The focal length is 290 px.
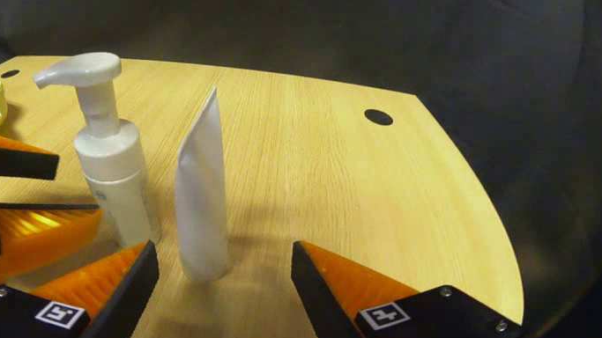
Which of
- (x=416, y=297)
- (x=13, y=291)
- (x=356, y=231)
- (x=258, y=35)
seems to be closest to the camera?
(x=13, y=291)

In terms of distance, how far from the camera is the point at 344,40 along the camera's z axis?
0.54 meters

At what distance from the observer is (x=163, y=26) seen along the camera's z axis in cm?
47.9

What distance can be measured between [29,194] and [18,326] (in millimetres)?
277

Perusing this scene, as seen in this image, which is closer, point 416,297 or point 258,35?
point 416,297

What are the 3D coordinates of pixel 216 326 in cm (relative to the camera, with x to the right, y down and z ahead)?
(-5.4, 14.2, 19.0)

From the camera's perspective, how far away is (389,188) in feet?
1.20

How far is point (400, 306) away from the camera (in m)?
0.09

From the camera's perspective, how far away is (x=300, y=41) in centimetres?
54.1

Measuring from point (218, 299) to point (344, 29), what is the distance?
1.827 ft

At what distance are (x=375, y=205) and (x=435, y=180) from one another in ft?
0.44

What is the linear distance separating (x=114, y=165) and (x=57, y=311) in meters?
0.12

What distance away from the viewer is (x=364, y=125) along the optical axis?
0.48 m

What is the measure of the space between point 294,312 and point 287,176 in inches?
7.14

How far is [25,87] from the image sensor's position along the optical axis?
0.36m

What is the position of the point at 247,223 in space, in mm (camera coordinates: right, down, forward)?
(-50, 61, 279)

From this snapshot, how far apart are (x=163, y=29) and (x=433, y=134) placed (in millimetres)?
583

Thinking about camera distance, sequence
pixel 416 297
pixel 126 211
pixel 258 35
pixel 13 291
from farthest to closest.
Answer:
pixel 258 35, pixel 126 211, pixel 416 297, pixel 13 291

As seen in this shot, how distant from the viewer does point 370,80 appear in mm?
622

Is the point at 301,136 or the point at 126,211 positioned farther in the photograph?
the point at 301,136

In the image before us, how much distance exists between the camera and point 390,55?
1.878 feet

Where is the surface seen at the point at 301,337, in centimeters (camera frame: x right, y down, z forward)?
(1.2, 15.4, 20.0)
